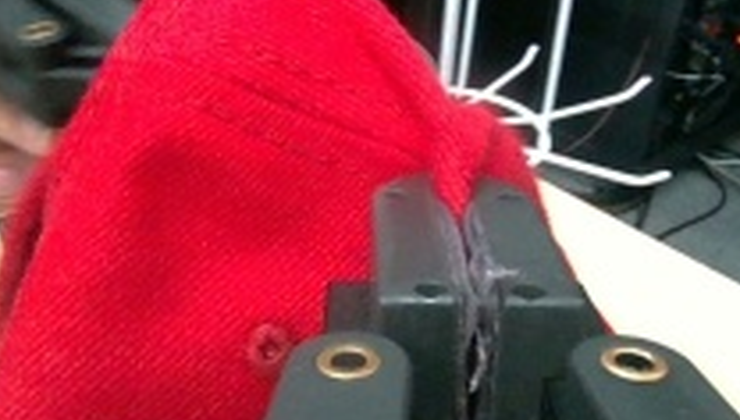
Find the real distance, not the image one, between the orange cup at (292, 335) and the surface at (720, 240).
I can't answer that: there isn't an orange cup in the photo.
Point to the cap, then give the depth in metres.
(222, 226), 0.11 m
